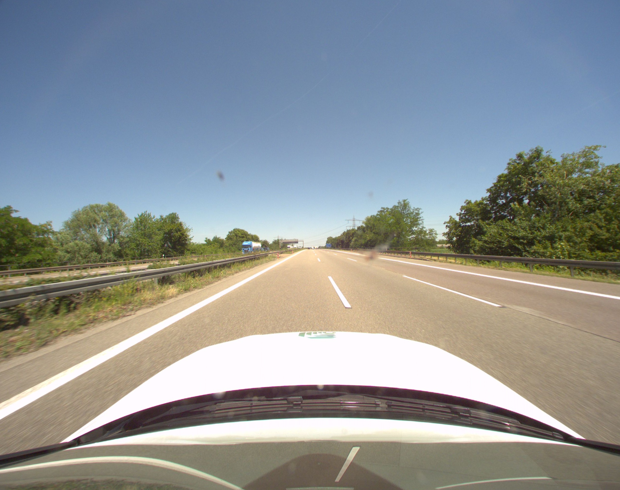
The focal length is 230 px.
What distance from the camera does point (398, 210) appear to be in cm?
5774

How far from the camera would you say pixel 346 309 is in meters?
5.51

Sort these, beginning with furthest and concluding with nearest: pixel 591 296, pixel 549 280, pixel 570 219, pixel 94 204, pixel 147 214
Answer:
pixel 147 214 → pixel 94 204 → pixel 570 219 → pixel 549 280 → pixel 591 296

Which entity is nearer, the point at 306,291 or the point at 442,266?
the point at 306,291

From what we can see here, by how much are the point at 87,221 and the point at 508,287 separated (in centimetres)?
5516

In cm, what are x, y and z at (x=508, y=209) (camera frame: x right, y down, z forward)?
(2174, -378, 2593)

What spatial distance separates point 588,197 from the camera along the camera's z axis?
1801cm

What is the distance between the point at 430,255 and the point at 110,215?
173 feet

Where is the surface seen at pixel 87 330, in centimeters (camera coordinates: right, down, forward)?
(-439, 165, 448)

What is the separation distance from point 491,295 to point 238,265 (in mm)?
15487

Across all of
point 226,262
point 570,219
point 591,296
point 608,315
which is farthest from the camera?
point 570,219

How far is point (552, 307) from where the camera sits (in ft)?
18.2

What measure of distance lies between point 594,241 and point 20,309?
2712cm

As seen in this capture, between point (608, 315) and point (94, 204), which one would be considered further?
point (94, 204)

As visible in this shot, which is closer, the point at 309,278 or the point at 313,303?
the point at 313,303

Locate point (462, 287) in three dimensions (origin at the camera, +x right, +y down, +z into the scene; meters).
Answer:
(5.15, 1.52, 8.07)

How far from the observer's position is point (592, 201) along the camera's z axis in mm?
19333

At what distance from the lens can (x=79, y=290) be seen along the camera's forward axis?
553 centimetres

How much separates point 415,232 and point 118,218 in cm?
6399

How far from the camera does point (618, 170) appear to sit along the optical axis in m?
18.0

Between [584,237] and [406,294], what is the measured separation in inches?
700

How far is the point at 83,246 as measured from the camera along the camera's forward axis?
121ft

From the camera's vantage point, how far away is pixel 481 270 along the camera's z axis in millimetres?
13122
